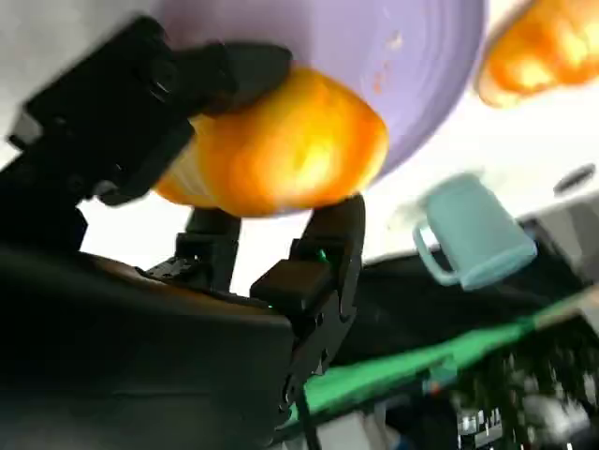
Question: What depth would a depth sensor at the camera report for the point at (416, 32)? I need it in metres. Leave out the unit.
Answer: 0.201

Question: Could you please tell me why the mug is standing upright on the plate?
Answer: The mug is actually off the plate, over near the edge of the white surface.

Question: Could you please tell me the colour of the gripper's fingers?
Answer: Black

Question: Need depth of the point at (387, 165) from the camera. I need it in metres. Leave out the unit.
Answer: 0.272

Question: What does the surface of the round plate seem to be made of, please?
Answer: Probably plastic or ceramic

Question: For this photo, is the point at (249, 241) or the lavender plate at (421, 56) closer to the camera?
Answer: lavender plate at (421, 56)

